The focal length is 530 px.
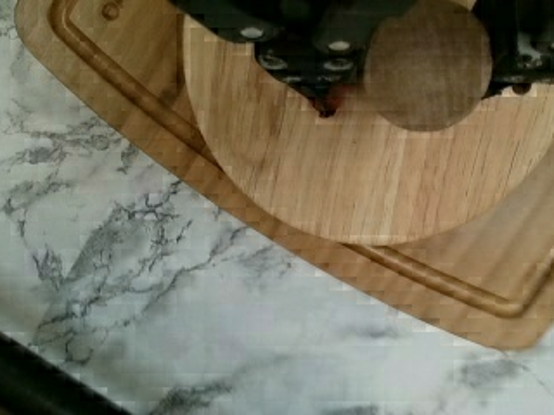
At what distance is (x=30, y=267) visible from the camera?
0.285m

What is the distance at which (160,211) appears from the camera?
0.277 m

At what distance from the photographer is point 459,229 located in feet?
0.829

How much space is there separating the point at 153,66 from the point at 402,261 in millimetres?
150

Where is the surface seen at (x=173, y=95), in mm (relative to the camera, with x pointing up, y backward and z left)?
(53, -253, 49)

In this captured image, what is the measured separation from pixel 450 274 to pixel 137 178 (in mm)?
163

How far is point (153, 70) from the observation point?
0.252 m

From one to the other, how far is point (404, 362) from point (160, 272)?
0.447 feet

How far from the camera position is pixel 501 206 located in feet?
0.821

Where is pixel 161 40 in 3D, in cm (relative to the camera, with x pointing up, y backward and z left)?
(7.8, -25.0, 5.4)

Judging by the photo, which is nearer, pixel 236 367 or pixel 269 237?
pixel 269 237

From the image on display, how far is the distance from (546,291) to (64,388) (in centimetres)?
21.8

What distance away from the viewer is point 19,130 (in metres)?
0.276

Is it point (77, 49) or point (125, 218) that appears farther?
point (125, 218)

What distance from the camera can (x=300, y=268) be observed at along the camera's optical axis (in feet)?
0.908

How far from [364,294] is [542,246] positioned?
0.291 ft

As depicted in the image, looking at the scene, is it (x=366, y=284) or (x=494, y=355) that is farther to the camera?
(x=494, y=355)

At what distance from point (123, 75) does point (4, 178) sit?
0.288ft

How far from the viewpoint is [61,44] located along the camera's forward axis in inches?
9.89

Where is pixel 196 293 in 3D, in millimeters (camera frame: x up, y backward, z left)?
(-45, -281, 42)

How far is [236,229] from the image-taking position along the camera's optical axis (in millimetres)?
276
